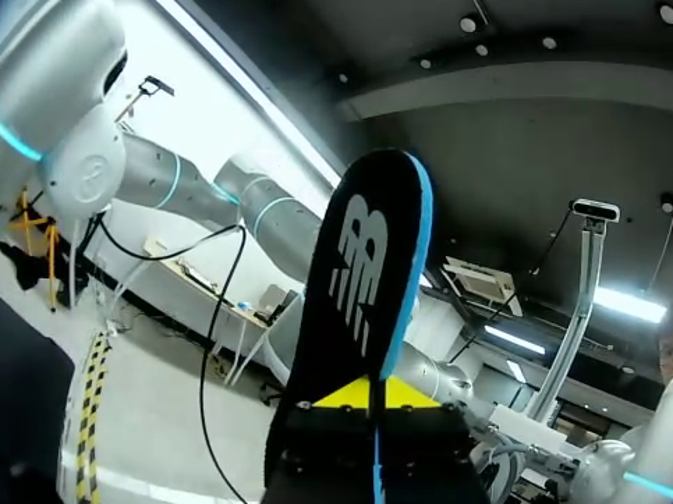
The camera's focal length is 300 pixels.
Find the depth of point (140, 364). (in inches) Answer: 71.8 in
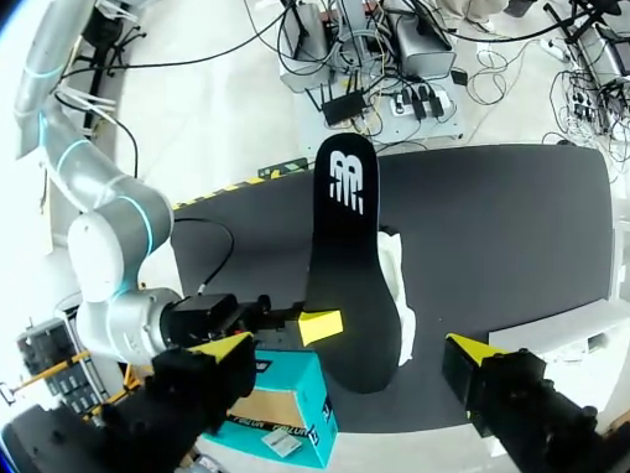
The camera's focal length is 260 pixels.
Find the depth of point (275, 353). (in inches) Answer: 23.7 in
